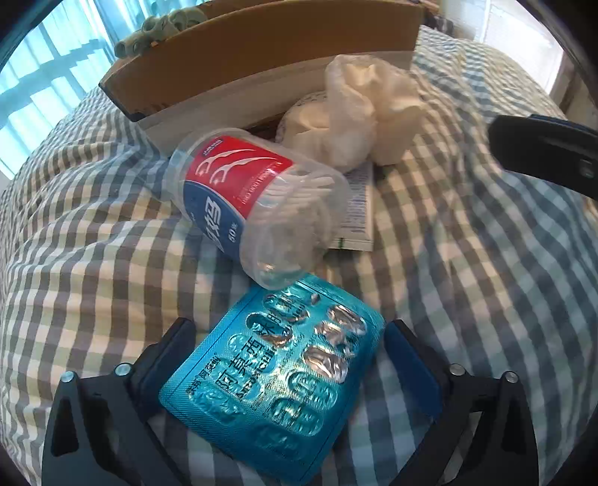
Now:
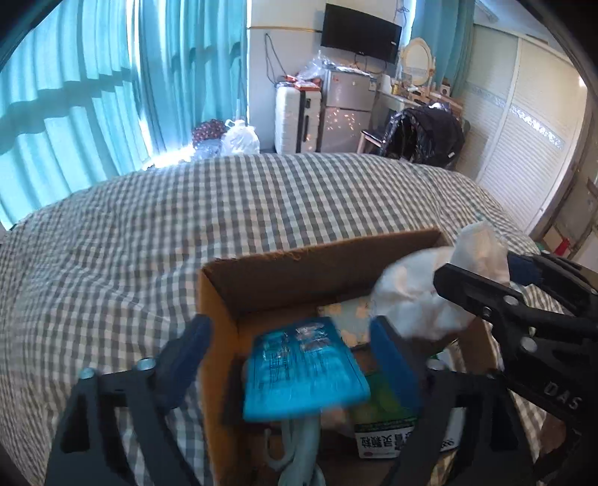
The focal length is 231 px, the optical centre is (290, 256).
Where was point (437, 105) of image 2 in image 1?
out of view
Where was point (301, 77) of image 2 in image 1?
out of view
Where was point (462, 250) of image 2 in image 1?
moved
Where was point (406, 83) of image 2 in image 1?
out of view
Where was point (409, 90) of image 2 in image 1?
out of view
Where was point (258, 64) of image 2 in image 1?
out of view
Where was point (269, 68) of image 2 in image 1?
out of view
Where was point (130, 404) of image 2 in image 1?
on the gripper
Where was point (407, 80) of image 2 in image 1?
out of view
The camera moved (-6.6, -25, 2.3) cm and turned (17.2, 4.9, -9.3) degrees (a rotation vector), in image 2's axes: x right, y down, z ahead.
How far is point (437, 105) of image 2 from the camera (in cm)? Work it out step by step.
Same point in image 1: out of view, so can't triangulate
Depth ≈ 90.7 cm
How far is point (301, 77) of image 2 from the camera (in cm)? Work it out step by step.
Same point in image 1: out of view, so can't triangulate
Depth ≈ 134.7 cm
